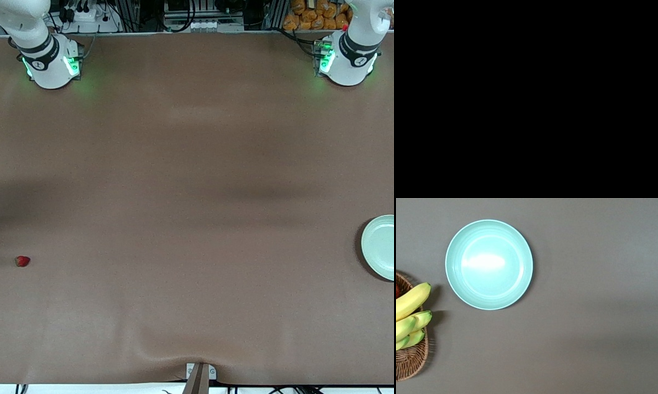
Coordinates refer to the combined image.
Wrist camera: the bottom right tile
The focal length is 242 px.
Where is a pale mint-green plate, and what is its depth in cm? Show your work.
Location: (489, 264)
Endpoints: (465, 227), (512, 303)
Size in pixels = sqrt((512 - 465)^2 + (303 - 227)^2) = 89 px
Physical size: about 19.7 cm
Depth = focal length * physical size / size in pixels = 242 * 19.7 / 89 = 53.6 cm
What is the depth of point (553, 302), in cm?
57.0
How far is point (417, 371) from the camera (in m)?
0.588
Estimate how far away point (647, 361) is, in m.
0.587
